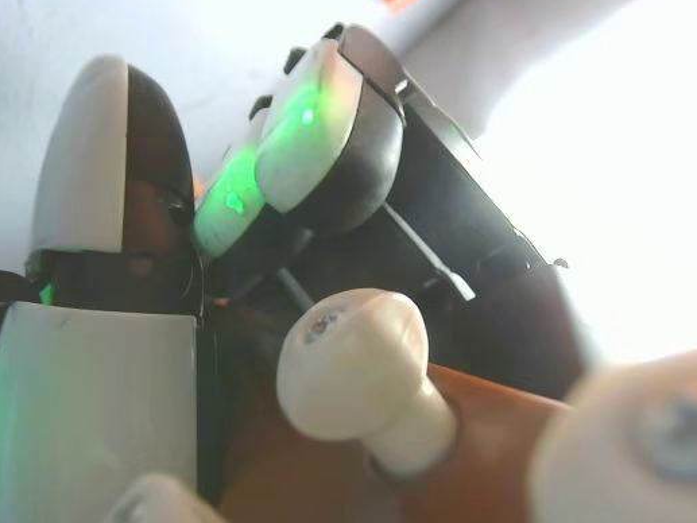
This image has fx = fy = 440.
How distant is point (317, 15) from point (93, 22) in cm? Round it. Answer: ~15 centimeters.
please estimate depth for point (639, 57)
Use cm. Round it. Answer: ~32 centimeters.
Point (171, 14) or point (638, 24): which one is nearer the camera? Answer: Point (171, 14).
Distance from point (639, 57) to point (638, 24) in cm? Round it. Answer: ~2 centimeters.
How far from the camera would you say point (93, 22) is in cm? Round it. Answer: ~23 centimeters.
